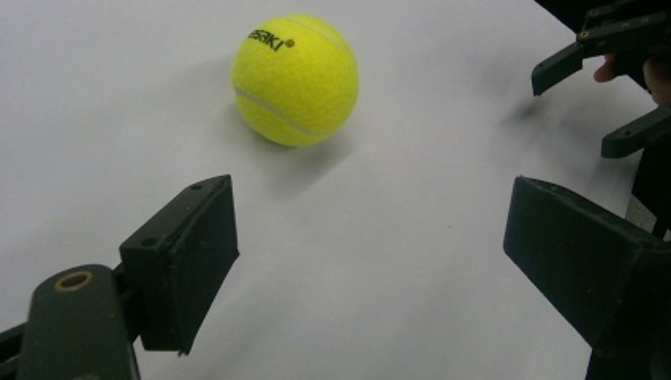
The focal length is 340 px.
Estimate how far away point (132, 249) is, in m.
0.064
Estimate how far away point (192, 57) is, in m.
0.211
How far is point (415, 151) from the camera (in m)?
0.237
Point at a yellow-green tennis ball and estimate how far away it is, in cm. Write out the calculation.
Location: (295, 75)
Edges: (231, 79), (356, 79)
Size in pixels = 356 − 231 = 125 px
True size ≈ 6.0 cm
Depth = focal length × true size / size in pixels = 340 × 6.0 / 125 = 16.3 cm
